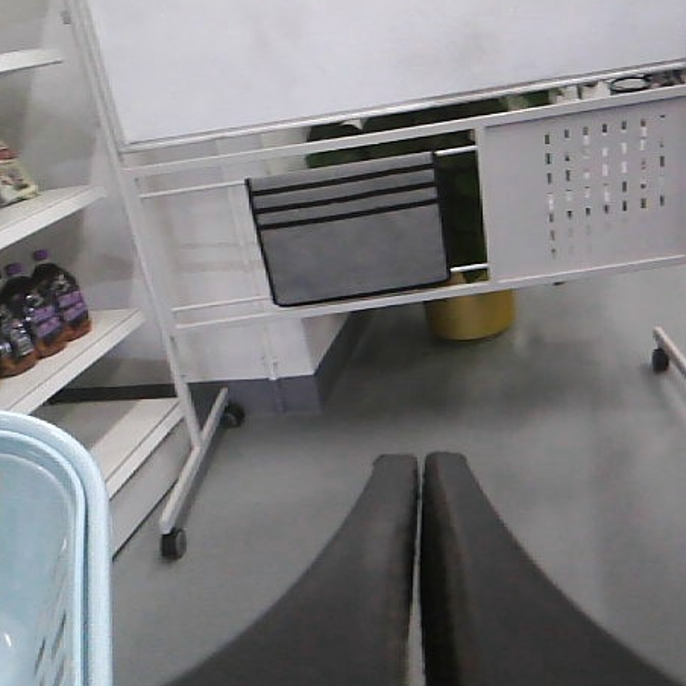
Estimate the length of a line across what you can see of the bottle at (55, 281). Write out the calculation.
True size ≈ 20.5 cm
Edge pixels: (36, 250), (87, 331)
Size in the image = √((87 − 36)² + (331 − 250)²) = 96 px
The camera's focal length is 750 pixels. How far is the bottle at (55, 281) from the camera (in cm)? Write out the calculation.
Distance from the camera = focal length × true size ÷ size in the image = 750 × 20.5 ÷ 96 = 160.2 cm
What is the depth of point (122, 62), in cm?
148.3
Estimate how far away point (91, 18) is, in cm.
144.7
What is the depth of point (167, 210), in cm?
173.0
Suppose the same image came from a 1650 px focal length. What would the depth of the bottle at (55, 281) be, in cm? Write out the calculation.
Distance from the camera = focal length × true size ÷ size in the image = 1650 × 20.5 ÷ 96 = 352.3 cm
